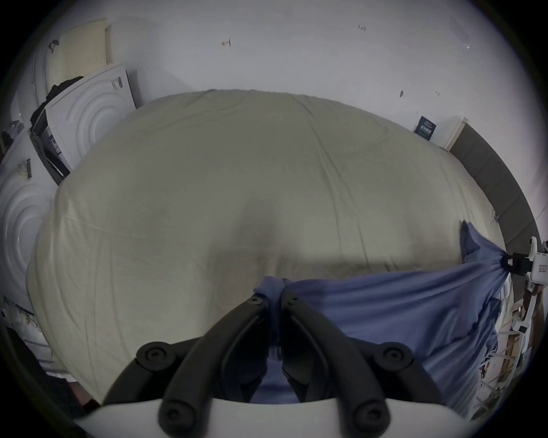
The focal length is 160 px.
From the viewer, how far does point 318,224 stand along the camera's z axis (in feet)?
0.71

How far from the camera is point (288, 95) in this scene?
574mm

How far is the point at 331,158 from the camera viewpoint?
11.94 inches

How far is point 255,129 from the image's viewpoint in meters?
0.35

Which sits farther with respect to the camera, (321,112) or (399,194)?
(321,112)

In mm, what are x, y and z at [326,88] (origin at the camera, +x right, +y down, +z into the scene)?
(277, -700, 648)

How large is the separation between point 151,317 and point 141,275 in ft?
0.18

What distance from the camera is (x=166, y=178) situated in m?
0.24

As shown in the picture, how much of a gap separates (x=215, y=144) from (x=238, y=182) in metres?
0.13

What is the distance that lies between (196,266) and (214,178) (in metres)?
0.14

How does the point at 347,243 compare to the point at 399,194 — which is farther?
the point at 399,194

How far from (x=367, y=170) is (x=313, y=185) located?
0.486 ft

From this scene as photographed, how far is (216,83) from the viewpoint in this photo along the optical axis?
65.7 centimetres

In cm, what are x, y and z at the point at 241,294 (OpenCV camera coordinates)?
(-3.5, 8.2, 16.2)

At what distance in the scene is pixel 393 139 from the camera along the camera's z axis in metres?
0.44

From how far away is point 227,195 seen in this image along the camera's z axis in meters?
0.23

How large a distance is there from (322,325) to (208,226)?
0.18 meters

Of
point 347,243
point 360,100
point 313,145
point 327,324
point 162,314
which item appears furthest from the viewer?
point 360,100

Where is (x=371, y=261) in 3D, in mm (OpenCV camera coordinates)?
(134, 58, 192)

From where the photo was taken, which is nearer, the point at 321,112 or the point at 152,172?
the point at 152,172

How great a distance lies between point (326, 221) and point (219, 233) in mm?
146

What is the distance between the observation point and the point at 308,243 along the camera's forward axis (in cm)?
20.1

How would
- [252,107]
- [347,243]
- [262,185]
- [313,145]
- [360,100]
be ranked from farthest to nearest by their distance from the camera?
[360,100]
[252,107]
[313,145]
[262,185]
[347,243]
